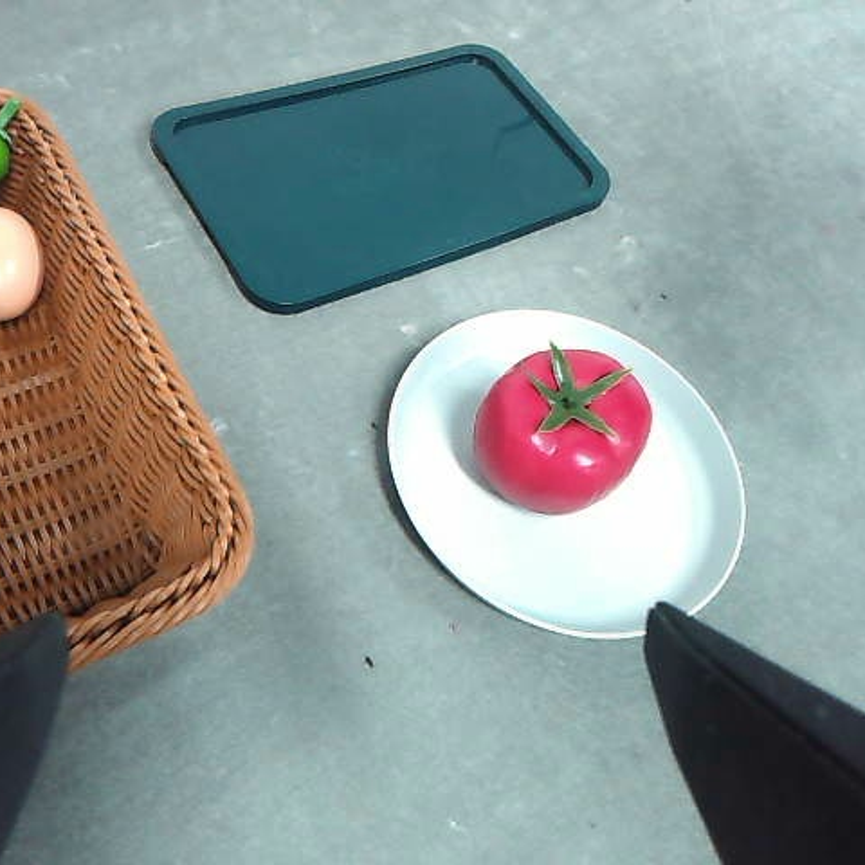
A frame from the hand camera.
Checking: how far is the dark tray at 332,188 from the tomato at 559,440?
Options: 233 mm | 468 mm | 938 mm
233 mm
open gripper how much for the tomato?
Options: 37 mm | 81 mm
81 mm
As seen in the photo, which lies farther from the camera: the dark tray or the tomato?
Options: the dark tray | the tomato
the dark tray
